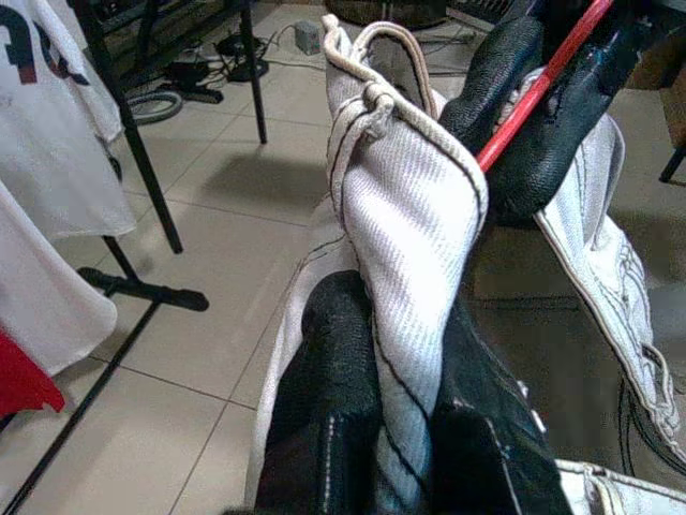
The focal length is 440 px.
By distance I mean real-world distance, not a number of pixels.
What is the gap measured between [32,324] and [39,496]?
13.31 inches

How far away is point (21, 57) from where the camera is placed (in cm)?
62.9

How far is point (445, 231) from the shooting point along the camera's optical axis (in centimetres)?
6.2

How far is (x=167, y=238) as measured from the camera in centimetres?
112.7

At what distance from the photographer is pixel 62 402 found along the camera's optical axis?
2.785 ft

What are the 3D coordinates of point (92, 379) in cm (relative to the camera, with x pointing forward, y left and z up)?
(95.4, 55.7, -26.4)

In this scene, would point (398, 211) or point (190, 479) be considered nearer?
point (398, 211)

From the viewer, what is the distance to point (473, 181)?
6.2 centimetres

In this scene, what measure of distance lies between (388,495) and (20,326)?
2.916 feet

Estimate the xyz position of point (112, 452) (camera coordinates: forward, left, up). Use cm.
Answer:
(85.6, 46.2, -38.1)

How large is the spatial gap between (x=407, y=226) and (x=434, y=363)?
20 mm

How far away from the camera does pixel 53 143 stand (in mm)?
712

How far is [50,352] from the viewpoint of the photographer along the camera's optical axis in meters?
0.806

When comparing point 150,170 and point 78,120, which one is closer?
point 78,120

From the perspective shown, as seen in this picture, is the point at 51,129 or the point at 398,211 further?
the point at 51,129

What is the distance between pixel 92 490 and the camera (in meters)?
0.814

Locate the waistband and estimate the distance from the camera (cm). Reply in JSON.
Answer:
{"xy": [407, 247], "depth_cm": 6.3}

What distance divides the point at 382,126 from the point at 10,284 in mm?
821
